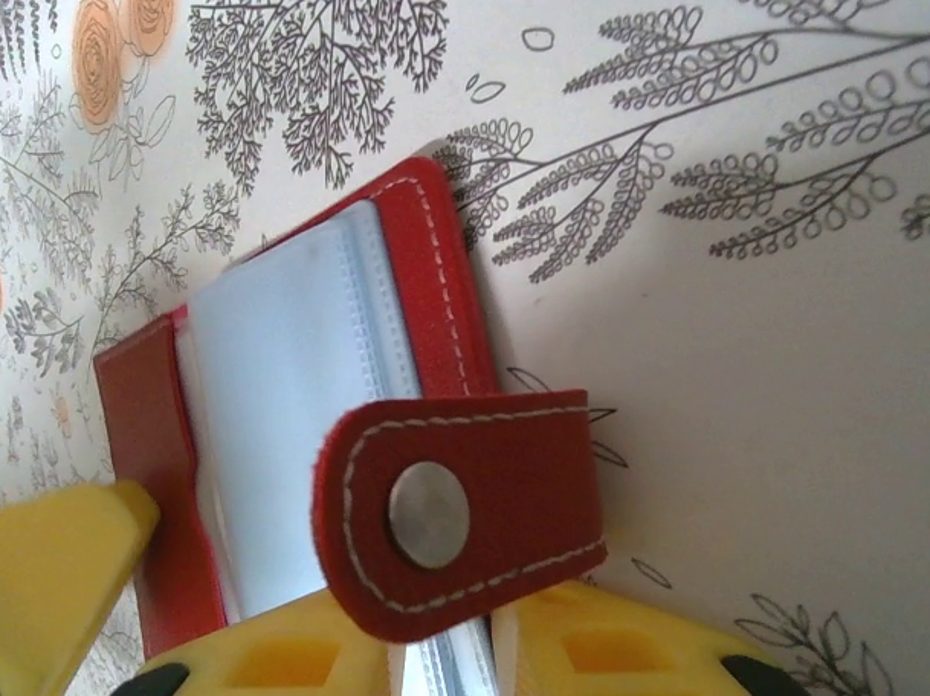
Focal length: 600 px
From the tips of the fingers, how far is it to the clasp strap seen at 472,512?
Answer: about 37 mm
